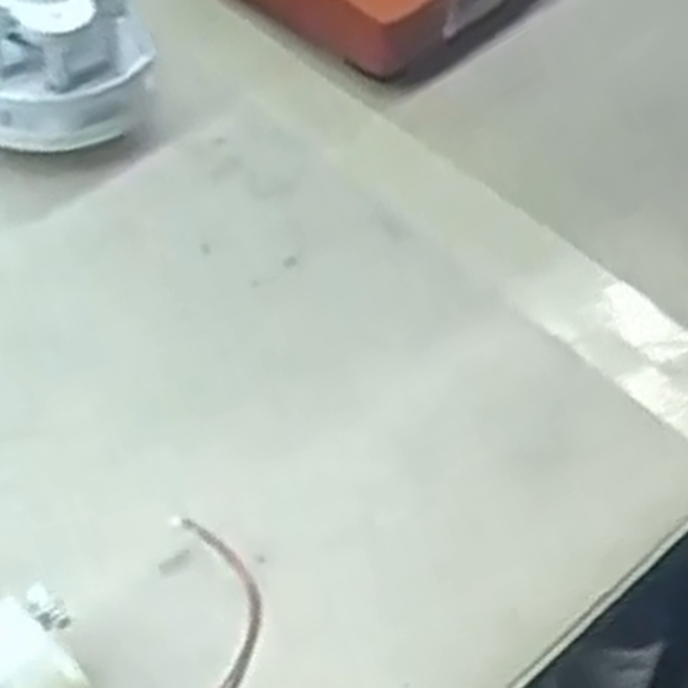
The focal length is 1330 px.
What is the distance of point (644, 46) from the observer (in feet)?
1.513

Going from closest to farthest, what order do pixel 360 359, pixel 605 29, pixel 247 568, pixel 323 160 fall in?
pixel 247 568, pixel 360 359, pixel 323 160, pixel 605 29

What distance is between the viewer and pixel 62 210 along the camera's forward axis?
389 mm

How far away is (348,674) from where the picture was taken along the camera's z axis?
0.305 meters

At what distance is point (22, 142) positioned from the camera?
0.391 m

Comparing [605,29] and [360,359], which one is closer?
[360,359]

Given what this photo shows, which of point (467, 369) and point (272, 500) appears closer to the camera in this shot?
point (272, 500)

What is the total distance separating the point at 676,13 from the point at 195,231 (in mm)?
201

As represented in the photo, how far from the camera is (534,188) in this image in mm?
410

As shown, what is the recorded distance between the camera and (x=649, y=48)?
0.460 metres

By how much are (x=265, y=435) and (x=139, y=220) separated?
8.2 centimetres

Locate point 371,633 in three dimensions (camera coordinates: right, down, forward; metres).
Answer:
(0.007, 0.070, 0.314)

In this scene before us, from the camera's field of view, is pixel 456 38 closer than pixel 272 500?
No

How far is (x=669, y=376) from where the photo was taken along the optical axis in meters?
0.371

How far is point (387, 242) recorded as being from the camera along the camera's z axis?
0.394 metres

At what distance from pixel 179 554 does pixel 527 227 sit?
15.0 cm

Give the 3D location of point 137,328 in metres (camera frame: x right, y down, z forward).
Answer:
(-0.057, -0.004, 0.365)

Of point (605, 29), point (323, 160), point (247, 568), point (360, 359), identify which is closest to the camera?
point (247, 568)

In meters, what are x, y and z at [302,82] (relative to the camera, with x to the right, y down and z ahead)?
(-0.014, -0.082, 0.436)

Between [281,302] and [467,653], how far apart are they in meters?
0.117

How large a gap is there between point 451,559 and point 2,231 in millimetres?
160

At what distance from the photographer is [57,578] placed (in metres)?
0.309

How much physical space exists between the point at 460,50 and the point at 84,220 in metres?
0.141
